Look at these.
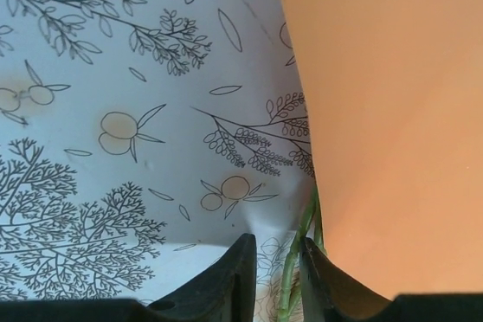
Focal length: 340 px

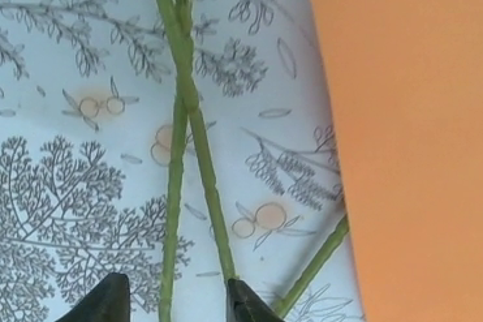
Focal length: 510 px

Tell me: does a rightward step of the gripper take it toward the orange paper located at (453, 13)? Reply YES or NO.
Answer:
YES
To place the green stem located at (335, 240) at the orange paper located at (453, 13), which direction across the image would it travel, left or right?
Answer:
right
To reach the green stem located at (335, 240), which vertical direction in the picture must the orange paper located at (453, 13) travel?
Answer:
down
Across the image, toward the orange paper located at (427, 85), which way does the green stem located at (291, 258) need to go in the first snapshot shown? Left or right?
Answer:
right
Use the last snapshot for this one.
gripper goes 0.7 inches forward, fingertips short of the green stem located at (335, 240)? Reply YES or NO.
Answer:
YES
